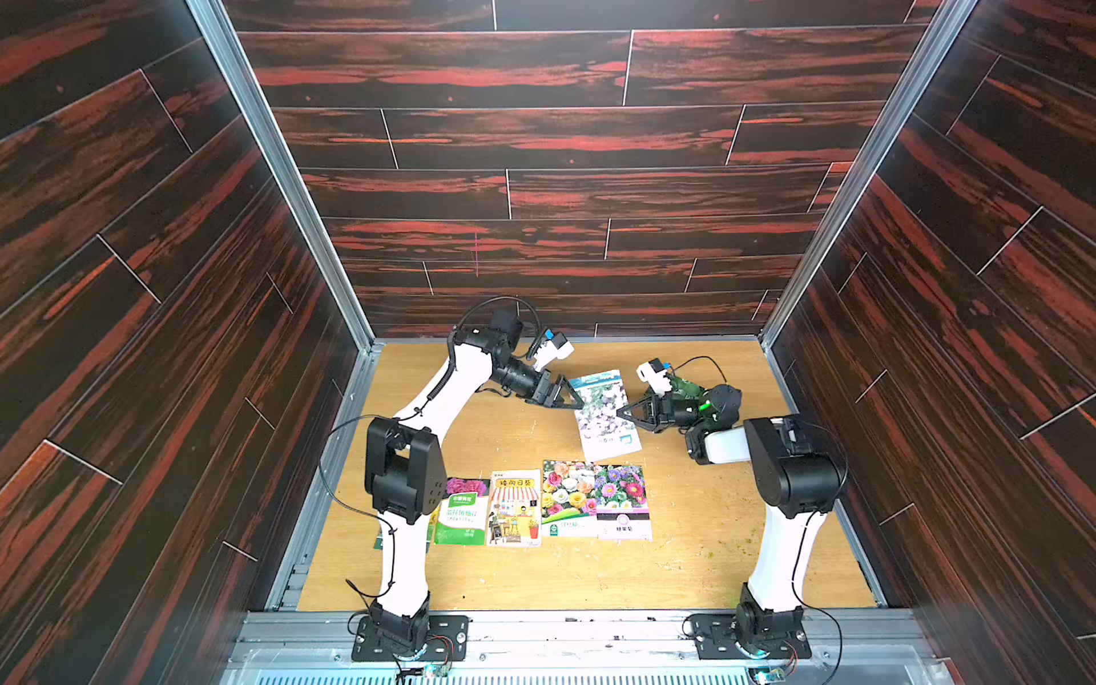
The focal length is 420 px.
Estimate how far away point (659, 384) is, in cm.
86.4
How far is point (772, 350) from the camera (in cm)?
126.0
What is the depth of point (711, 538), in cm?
87.2
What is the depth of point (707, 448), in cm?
78.1
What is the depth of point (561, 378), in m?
0.747
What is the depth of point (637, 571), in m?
0.833
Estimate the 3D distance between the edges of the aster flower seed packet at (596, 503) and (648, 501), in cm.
11.4
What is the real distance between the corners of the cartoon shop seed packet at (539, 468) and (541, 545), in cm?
16.6
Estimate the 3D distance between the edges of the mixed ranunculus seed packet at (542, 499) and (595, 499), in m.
0.118
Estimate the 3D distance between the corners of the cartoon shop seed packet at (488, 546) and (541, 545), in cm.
11.0
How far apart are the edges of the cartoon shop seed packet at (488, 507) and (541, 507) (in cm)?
11.4
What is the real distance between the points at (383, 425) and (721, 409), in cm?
55.7
